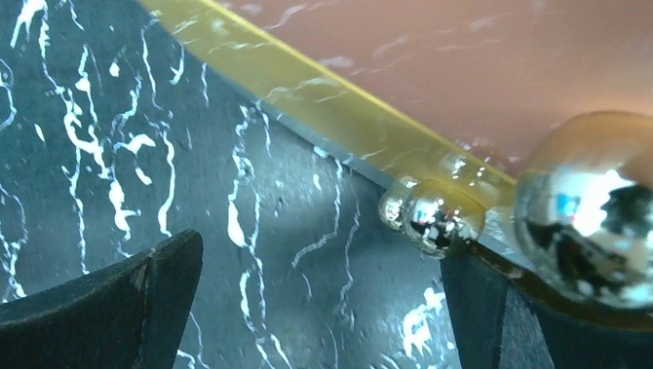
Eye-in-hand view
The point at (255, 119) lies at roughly 0.259 meters from the camera.
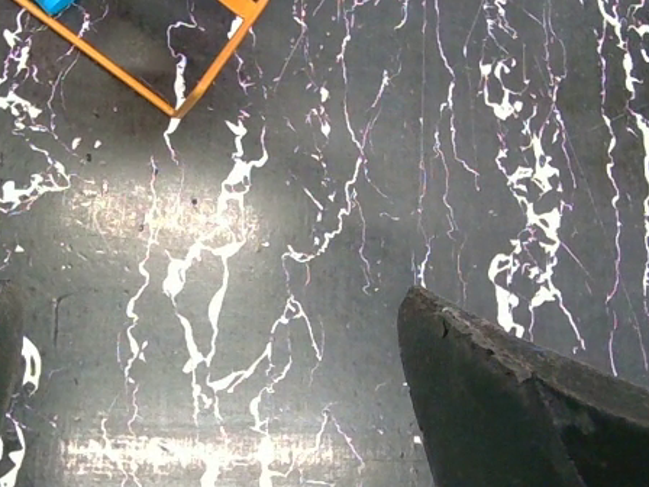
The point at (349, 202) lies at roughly 0.393 meters from the camera.
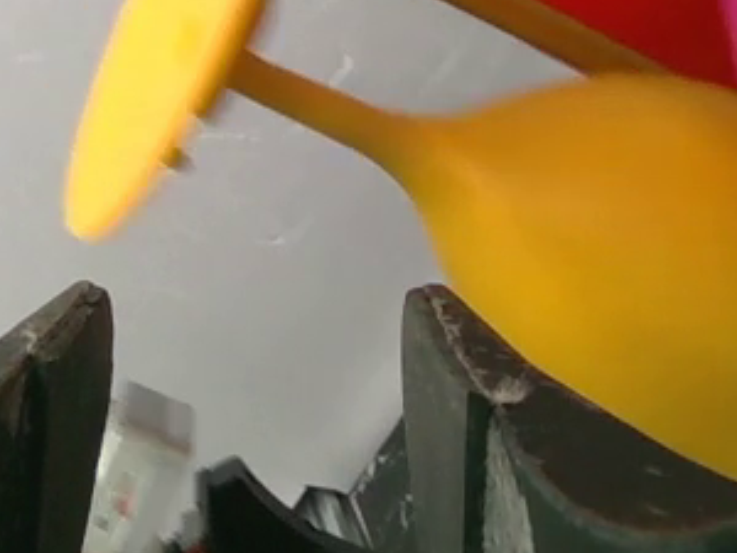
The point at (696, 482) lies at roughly 0.080 meters from the camera.
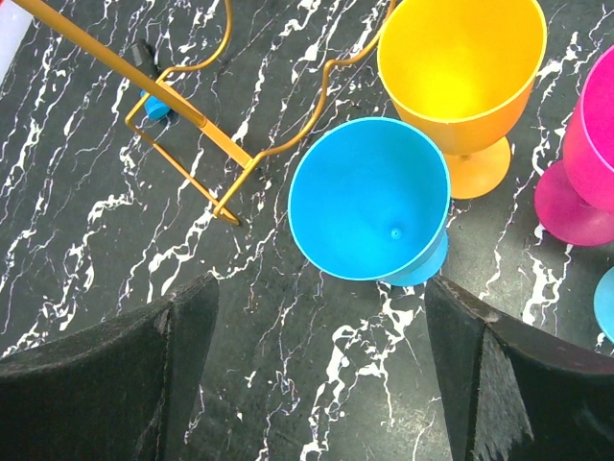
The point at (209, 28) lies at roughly 0.483 meters from the camera.
